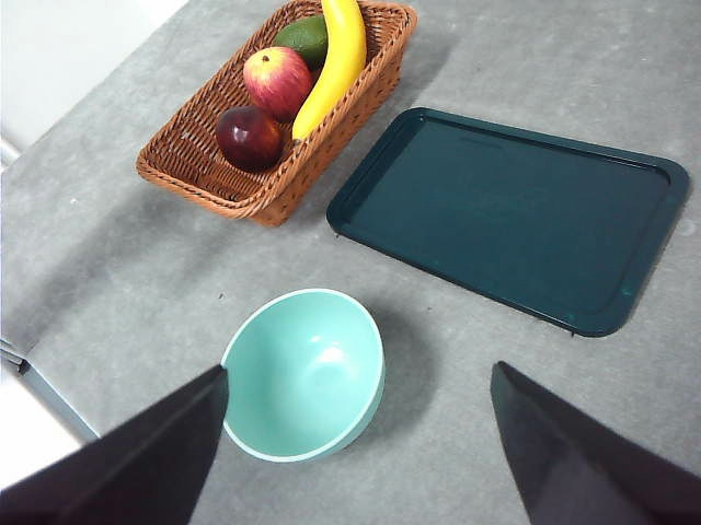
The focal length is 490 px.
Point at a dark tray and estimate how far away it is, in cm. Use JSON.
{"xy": [549, 224], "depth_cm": 39.0}
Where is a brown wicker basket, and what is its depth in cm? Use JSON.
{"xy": [183, 161], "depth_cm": 54.6}
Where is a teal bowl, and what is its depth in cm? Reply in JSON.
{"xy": [302, 363], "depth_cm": 38.5}
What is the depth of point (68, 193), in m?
0.636
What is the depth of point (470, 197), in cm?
43.0
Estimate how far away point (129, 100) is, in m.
0.717
